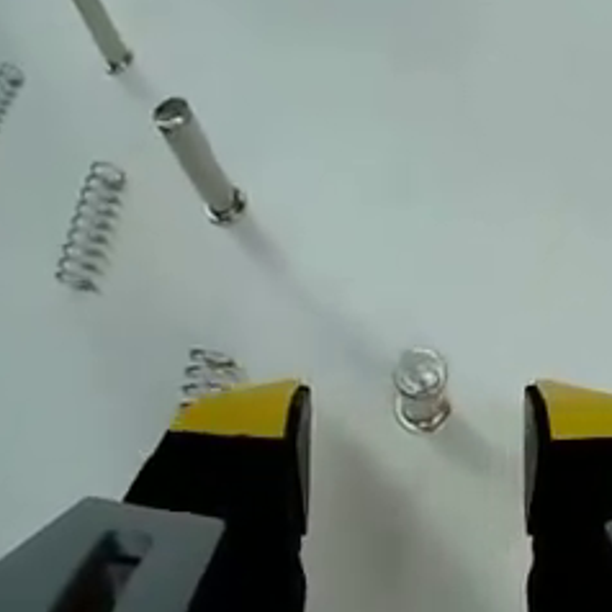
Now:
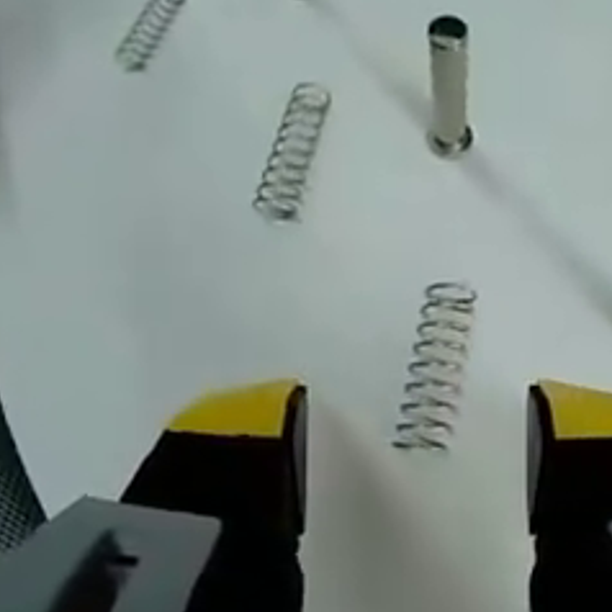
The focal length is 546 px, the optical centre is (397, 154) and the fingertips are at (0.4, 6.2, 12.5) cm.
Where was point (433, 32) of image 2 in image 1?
[159, 115]
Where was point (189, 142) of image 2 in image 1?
[15, 221]
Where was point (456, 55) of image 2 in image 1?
[189, 133]
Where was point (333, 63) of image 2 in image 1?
[135, 137]
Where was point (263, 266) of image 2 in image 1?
[71, 335]
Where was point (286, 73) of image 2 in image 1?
[94, 150]
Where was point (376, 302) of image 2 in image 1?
[154, 366]
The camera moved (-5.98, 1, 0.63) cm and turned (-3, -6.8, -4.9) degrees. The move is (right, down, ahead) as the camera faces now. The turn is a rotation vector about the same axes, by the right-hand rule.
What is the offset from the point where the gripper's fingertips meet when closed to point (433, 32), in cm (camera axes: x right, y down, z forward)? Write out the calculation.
Match in image 1: (159, 115)
Lens distortion: too large to triangulate
Depth ≈ 15.0 cm
Right of the camera = (x - centre x) · depth / focal length = (433 - 397) · 15.0 / 546 = 1.0 cm
Down from the camera = (y - centre y) · depth / focal length = (32 - 154) · 15.0 / 546 = -3.4 cm
Offset = (right, down, depth) - fingertips = (1.0, -3.4, 15.0) - (0.4, 6.2, 12.5) = (0.6, -9.6, 2.5) cm
Between the fingers? no
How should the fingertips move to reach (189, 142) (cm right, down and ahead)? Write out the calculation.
Match in image 1: (15, 221)
Lens distortion: too large to triangulate
Depth ≈ 20.8 cm
Right of the camera ≈ -8.4 cm
Down from the camera ≈ -0.5 cm
Offset = (right, down, depth) - fingertips = (-8.4, -0.5, 20.8) - (0.4, 6.2, 12.5) = (-8.8, -6.7, 8.3) cm
Between the fingers? no
